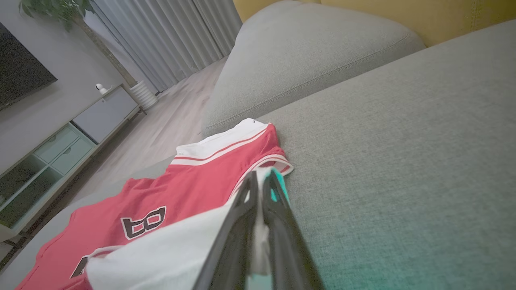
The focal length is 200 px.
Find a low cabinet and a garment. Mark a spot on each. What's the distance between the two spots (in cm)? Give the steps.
Low cabinet: at (61, 141), depth ≈ 172.3 cm
Garment: at (177, 177), depth ≈ 25.0 cm
Offset in the image plane ≈ 168.5 cm
Depth offset = 172.3 − 25.0 = 147.3 cm
Distance = √(offset in the image plane² + depth offset²) = √(168.5² + 147.3²) = 223.8 cm
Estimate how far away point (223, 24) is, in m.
2.997
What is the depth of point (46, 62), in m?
2.036
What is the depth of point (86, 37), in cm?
257.0
